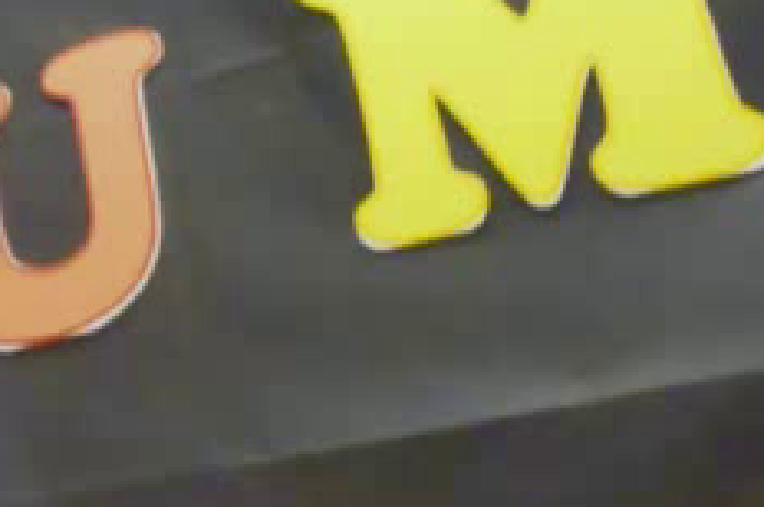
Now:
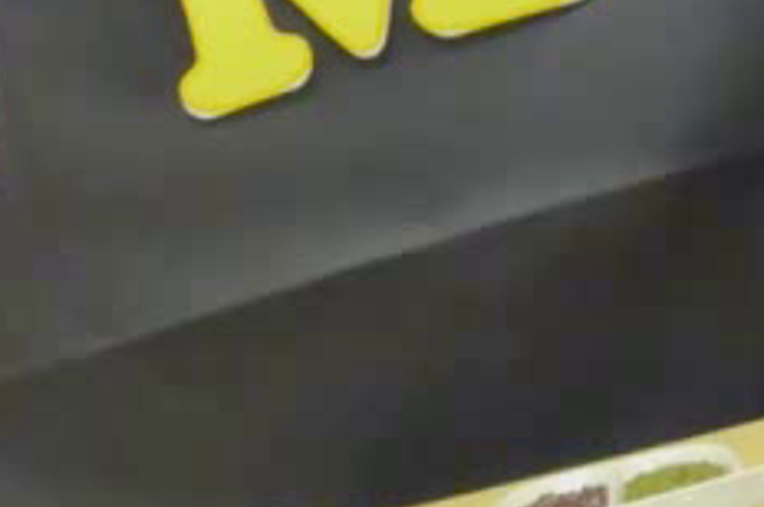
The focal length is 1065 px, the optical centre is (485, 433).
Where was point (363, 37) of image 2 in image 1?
[541, 186]
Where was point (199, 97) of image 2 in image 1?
[373, 226]
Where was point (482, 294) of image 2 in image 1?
[636, 452]
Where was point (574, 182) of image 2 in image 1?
[738, 350]
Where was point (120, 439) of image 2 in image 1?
out of view
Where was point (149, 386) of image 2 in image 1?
[297, 505]
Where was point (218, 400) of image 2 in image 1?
out of view
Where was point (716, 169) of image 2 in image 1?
out of view
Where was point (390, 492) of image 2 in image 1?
out of view
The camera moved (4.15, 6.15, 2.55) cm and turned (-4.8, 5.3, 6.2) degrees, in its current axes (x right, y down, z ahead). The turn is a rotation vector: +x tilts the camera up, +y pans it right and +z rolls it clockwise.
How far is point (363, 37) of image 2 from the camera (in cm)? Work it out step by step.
In image 1: (541, 186)
Lens distortion: too large to triangulate
Depth ≈ 77.2 cm
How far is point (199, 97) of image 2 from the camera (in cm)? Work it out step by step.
In image 1: (373, 226)
Lens distortion: too large to triangulate
Depth ≈ 78.6 cm
